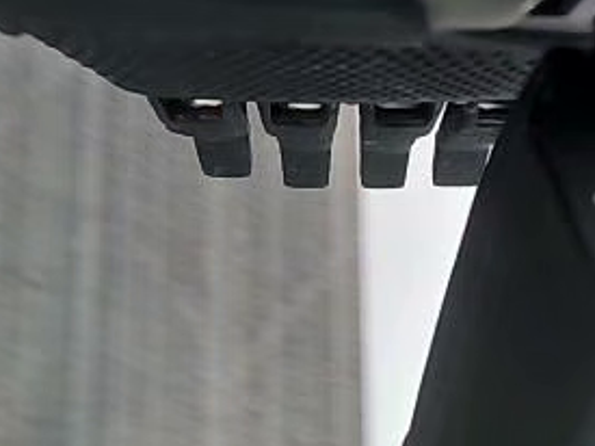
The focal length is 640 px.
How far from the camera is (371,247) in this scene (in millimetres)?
698

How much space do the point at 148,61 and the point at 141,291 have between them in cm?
58.4

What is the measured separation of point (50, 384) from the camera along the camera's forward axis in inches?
23.73

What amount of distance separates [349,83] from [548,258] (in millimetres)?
39

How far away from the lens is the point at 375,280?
0.691m

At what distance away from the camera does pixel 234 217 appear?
27.03 inches

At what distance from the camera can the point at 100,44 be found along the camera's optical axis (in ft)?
0.246

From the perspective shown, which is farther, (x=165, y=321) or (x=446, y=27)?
(x=165, y=321)

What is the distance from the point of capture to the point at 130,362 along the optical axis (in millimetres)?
628

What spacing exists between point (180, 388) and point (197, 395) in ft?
0.060

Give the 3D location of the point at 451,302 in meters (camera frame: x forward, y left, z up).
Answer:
(0.070, -0.017, -0.009)

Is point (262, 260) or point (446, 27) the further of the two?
point (262, 260)

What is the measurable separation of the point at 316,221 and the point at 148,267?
7.35 inches

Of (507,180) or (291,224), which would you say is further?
(291,224)

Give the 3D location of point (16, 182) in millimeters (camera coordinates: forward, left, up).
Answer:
(626, 259, 36)

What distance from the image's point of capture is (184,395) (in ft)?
2.091

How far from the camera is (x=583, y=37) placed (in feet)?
0.194

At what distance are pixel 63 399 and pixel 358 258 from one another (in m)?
0.331

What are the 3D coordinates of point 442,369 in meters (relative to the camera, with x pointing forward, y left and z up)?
(0.069, -0.016, -0.016)

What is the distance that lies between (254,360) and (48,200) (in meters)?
0.251

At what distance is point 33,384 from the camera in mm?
599
